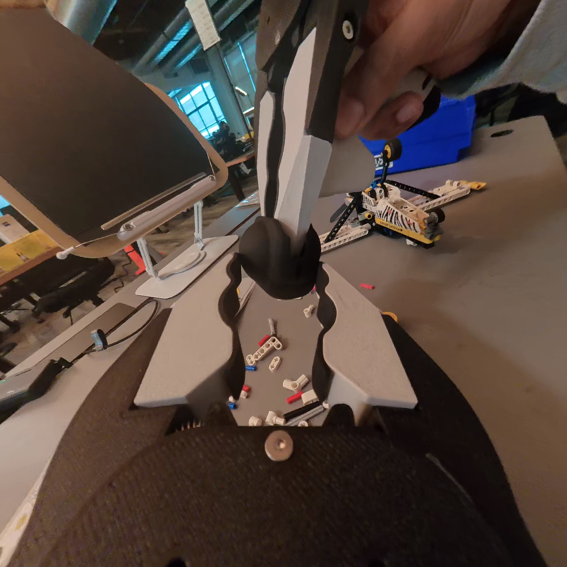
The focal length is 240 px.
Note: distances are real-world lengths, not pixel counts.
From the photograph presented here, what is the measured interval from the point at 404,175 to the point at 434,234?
0.330 metres

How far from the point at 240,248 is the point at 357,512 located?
0.393 ft

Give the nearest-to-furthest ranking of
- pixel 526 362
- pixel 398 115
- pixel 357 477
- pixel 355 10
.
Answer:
pixel 357 477 → pixel 355 10 → pixel 398 115 → pixel 526 362

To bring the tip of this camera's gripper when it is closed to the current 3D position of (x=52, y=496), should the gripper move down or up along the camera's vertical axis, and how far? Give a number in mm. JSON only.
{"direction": "down", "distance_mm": 56}

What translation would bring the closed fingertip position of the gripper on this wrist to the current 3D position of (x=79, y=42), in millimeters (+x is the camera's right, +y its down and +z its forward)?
(-378, -434, 289)

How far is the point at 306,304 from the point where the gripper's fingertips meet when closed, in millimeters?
151

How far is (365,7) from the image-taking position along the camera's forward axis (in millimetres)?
91

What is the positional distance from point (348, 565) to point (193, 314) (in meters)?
0.077

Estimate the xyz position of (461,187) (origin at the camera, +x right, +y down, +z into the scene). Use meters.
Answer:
(0.265, -0.144, 0.354)

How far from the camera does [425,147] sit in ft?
1.508

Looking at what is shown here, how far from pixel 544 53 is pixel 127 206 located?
458 millimetres

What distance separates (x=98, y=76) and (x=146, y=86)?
7.5 centimetres

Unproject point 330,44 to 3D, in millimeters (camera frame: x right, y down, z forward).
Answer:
(18, -91, 90)

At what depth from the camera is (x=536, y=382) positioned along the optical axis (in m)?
0.154

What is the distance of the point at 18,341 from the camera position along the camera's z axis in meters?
2.576

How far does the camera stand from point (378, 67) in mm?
108

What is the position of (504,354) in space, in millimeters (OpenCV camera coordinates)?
(161, 52, 173)

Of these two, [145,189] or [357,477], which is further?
[145,189]

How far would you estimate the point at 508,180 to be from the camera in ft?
1.131

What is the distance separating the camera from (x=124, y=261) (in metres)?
3.567

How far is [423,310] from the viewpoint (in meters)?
0.228

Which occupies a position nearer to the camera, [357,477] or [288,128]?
[357,477]

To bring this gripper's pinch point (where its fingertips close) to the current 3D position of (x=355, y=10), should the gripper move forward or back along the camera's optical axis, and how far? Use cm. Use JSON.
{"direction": "back", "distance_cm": 6.3}

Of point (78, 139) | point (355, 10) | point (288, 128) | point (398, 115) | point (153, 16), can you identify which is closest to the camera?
point (355, 10)

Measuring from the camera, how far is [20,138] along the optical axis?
12.85 inches

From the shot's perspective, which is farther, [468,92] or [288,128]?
[468,92]

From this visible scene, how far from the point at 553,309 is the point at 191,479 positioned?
10.55 inches
